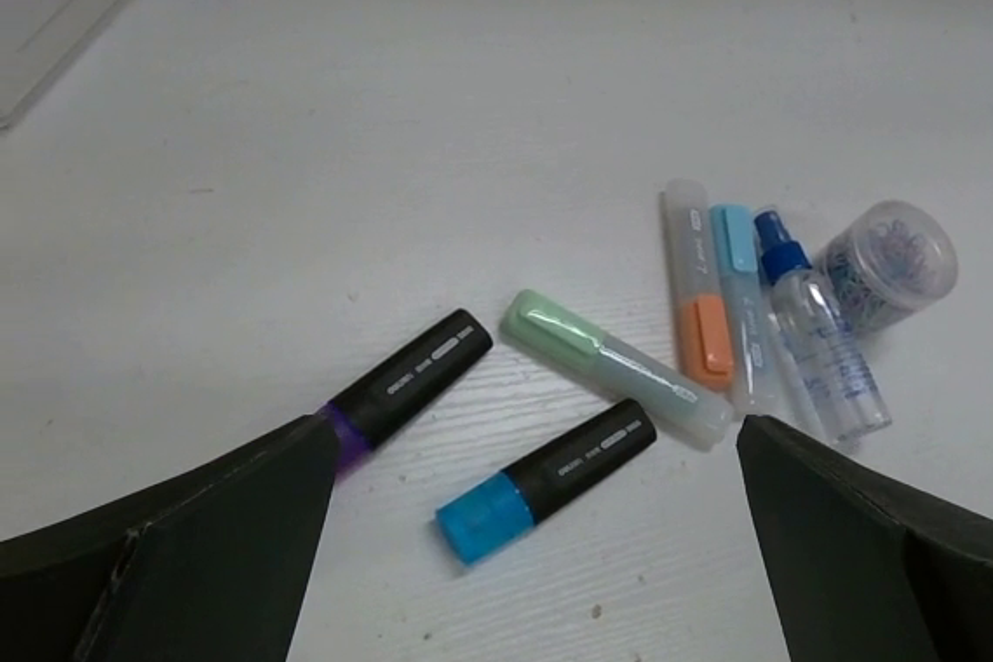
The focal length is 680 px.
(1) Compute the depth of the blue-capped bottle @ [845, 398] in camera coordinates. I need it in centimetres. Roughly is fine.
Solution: 33 cm
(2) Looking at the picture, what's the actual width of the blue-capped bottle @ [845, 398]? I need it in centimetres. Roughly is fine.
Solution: 3 cm
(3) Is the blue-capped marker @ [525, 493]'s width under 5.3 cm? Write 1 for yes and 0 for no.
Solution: 1
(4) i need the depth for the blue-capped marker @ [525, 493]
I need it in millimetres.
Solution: 277 mm
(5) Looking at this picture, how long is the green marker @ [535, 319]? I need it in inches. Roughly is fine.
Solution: 5 in
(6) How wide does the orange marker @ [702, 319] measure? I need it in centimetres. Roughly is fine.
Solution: 2 cm
